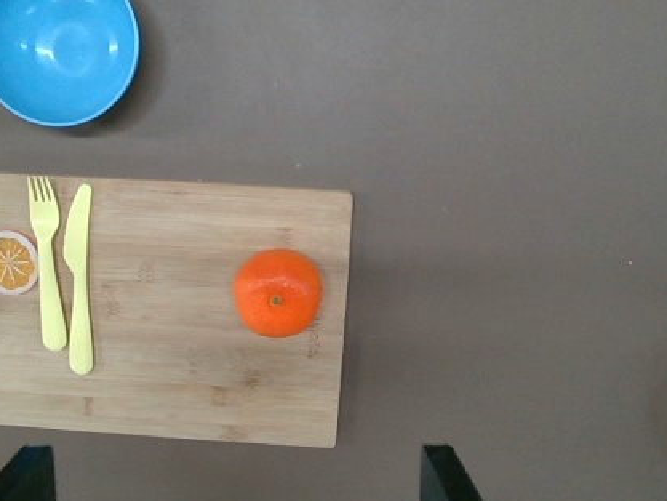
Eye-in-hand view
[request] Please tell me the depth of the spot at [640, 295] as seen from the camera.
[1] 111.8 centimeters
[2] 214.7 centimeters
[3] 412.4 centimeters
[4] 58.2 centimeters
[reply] [4]
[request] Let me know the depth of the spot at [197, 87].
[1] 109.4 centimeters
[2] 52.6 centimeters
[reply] [2]
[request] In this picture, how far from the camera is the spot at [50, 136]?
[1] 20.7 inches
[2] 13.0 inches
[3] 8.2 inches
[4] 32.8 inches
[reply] [1]
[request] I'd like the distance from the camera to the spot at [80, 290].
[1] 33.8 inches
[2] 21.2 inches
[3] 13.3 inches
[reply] [2]
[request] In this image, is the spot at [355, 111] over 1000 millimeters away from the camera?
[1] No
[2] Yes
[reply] [1]
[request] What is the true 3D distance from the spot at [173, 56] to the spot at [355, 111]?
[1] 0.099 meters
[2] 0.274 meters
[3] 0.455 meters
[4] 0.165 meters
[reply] [4]
